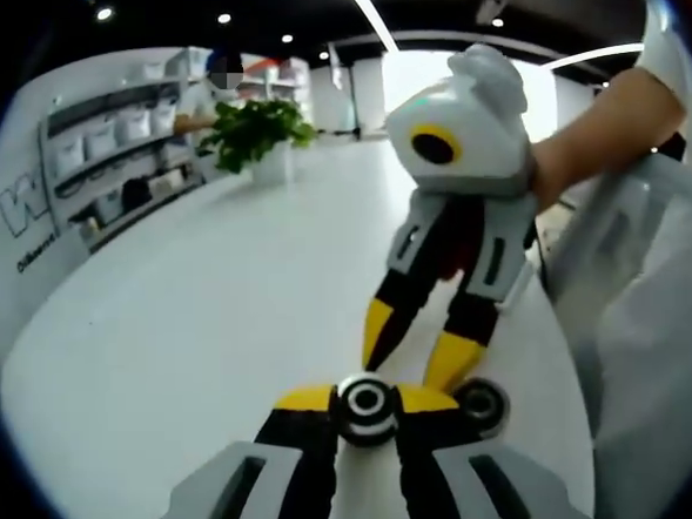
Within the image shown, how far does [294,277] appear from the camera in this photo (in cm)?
27.2

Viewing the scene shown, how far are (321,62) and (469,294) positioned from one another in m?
5.674

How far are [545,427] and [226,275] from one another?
13.98 inches

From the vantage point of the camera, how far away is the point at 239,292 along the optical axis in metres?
0.259

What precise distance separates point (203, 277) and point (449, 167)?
0.313 meters

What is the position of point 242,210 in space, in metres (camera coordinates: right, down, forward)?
(-0.240, -0.114, 0.540)

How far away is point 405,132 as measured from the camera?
4.41 inches

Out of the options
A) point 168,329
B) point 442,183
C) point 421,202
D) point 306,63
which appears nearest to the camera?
point 442,183

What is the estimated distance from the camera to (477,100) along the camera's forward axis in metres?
0.087

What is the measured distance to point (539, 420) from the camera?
9.6cm

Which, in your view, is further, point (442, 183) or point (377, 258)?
point (377, 258)

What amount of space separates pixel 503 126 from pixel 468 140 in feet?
0.072

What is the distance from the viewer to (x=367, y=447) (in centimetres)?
11.1

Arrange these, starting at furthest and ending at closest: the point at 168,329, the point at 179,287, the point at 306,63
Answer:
the point at 306,63 → the point at 179,287 → the point at 168,329

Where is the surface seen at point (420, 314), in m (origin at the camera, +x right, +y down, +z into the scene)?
(0.062, 0.046, 0.200)

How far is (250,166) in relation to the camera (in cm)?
72.0

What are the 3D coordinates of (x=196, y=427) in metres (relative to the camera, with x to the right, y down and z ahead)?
(-0.107, 0.115, 0.122)

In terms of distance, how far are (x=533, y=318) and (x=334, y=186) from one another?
52.6cm

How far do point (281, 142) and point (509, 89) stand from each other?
704 millimetres

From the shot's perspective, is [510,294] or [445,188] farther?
[445,188]

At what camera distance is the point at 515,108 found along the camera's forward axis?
89mm

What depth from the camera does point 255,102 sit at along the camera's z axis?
24.66 inches

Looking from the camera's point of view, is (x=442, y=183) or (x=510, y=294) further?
(x=442, y=183)
